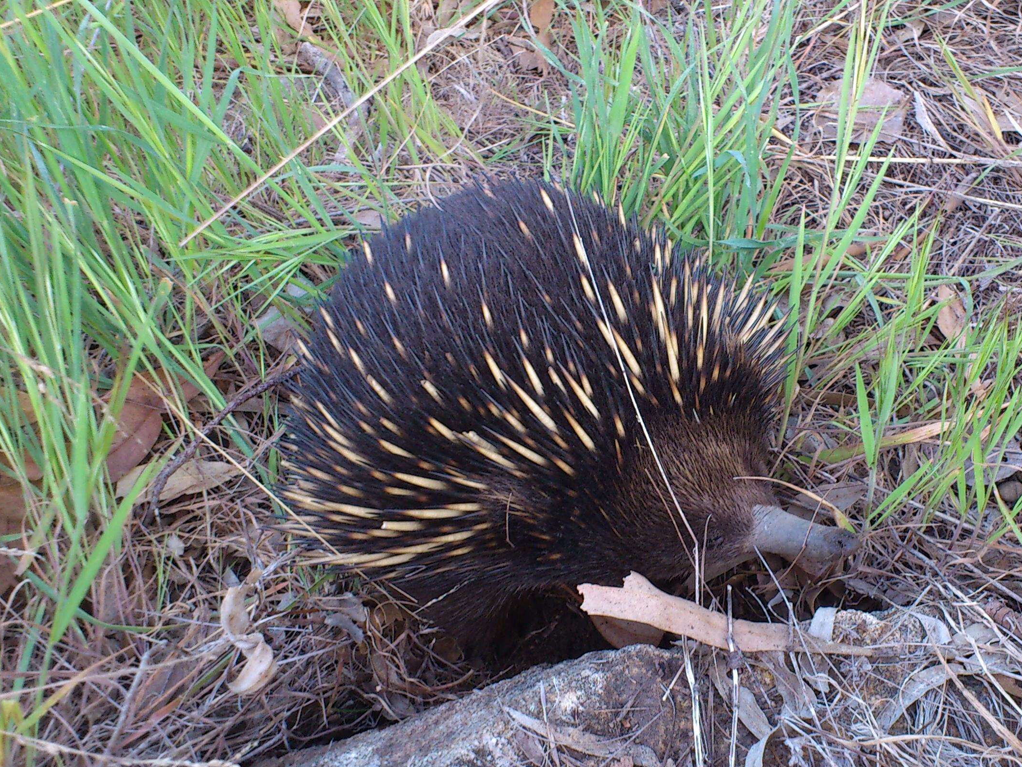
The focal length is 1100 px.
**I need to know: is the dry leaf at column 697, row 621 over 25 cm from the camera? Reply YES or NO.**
YES

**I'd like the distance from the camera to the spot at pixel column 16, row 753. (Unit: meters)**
Around 0.506 m.

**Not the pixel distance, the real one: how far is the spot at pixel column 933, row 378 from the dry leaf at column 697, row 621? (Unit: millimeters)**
About 267 mm, straight-line.

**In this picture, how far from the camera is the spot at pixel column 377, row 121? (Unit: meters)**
0.903 m, roughly.

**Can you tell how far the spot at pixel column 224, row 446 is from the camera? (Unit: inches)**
Its depth is about 30.2 in.

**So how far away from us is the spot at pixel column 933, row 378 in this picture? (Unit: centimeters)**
The camera is 75.4 cm from the spot at pixel column 933, row 378.

